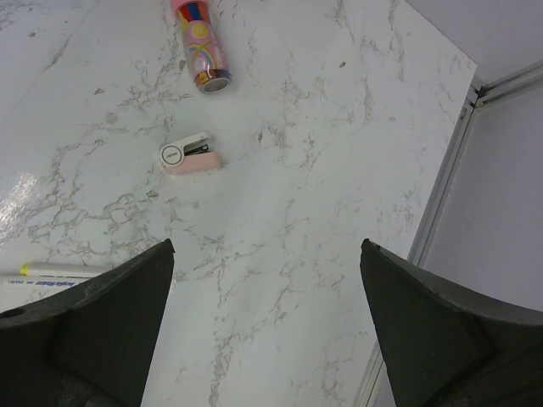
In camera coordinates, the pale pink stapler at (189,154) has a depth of 37.4cm.
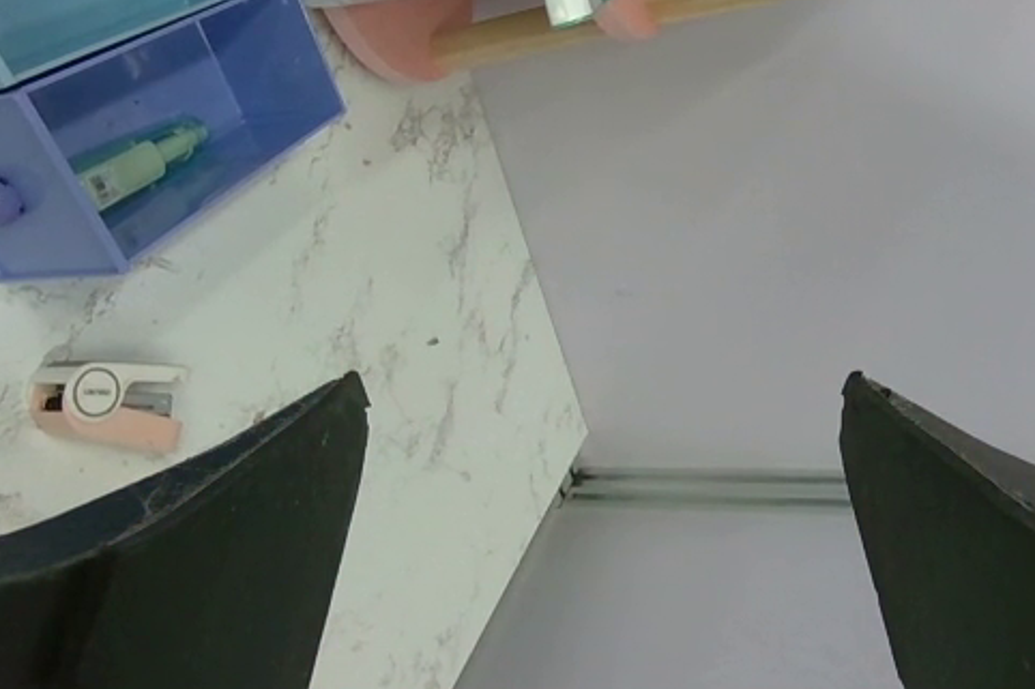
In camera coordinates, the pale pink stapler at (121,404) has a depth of 37.0cm.
